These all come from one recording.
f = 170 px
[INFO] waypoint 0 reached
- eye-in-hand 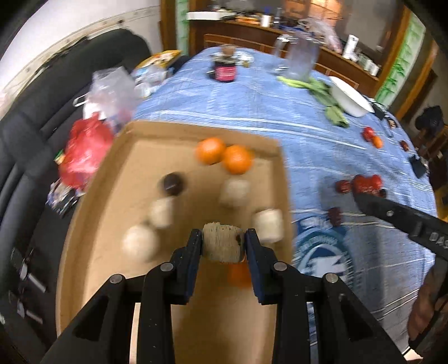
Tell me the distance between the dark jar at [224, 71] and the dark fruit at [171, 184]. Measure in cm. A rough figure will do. 29
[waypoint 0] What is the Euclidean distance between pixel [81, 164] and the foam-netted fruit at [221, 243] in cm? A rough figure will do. 56
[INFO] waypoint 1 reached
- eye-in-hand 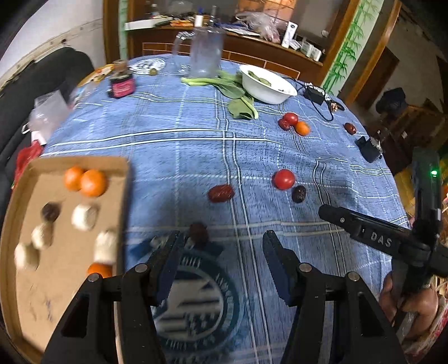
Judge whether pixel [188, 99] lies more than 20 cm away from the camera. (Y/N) Y.
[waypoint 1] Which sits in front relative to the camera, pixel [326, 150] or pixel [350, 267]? pixel [350, 267]
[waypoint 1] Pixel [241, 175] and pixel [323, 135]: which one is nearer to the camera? pixel [241, 175]
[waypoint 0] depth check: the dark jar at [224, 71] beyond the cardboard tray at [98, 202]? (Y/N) Y.
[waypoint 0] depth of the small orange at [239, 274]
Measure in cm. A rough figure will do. 13
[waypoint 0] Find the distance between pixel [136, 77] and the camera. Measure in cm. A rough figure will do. 68
